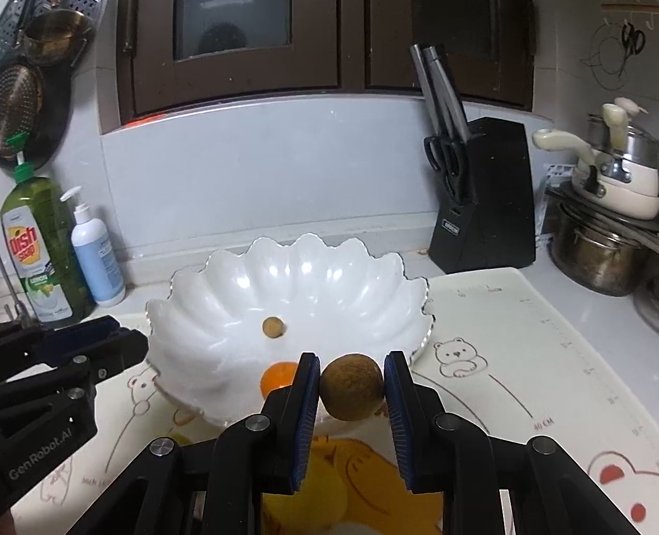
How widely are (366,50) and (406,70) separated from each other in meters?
0.07

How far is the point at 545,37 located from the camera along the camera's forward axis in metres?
0.40

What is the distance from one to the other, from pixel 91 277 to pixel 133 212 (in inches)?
4.71

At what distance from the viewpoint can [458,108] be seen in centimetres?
32.4

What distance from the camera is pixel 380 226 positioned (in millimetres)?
509

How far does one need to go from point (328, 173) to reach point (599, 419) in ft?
1.53

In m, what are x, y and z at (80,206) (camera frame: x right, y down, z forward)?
(-0.354, -0.088, 0.352)

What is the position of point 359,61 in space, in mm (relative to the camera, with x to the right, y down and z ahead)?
(43, -331, 440)

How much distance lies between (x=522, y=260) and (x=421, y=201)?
192mm

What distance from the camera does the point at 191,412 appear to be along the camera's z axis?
0.20 meters

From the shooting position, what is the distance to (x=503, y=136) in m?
0.35

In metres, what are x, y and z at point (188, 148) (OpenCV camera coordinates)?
(-0.202, -0.169, 0.405)

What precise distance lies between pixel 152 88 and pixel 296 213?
12.71 inches

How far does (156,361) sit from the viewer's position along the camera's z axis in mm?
244

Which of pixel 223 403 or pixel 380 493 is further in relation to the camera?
pixel 223 403

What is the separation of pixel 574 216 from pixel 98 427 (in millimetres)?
696

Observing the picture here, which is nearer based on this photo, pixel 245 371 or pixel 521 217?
pixel 245 371

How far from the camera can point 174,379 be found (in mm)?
240

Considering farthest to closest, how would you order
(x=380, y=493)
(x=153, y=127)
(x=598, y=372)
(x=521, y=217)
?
1. (x=521, y=217)
2. (x=153, y=127)
3. (x=598, y=372)
4. (x=380, y=493)

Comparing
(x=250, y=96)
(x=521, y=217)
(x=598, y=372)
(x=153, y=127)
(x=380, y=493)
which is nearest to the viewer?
(x=380, y=493)

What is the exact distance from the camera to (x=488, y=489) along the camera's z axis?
4.6 cm

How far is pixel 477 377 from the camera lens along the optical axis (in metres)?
0.28

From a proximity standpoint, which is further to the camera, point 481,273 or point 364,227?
point 364,227
